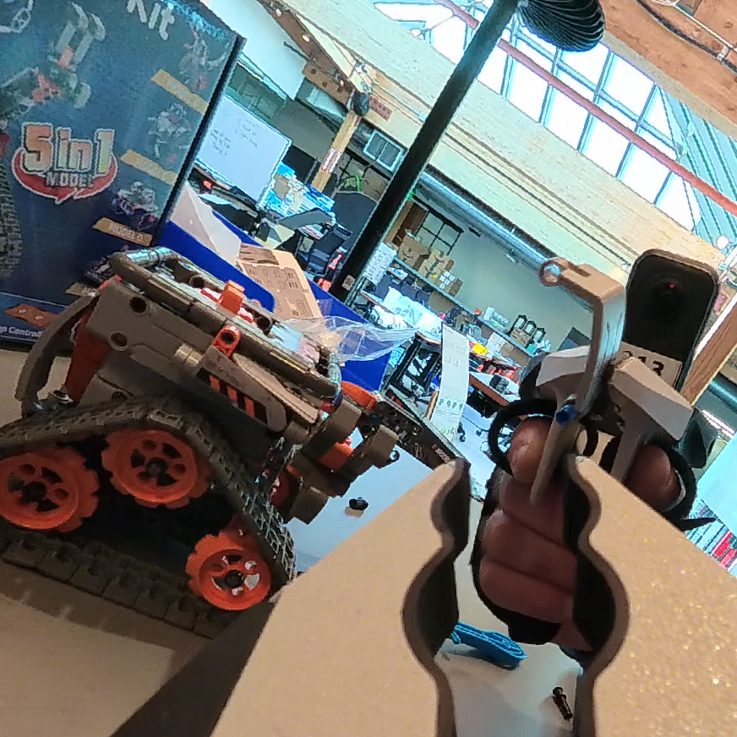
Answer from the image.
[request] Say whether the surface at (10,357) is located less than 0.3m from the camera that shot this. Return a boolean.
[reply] False
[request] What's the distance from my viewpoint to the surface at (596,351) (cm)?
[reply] Estimated at 18.6cm.
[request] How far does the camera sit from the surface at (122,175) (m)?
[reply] I'd say 0.479m.
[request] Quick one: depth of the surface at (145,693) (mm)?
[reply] The camera is 246mm from the surface at (145,693).
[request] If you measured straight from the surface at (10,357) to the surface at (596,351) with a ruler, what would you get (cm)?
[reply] It's about 38.1cm.
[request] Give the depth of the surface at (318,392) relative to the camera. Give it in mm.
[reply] Roughly 311mm.
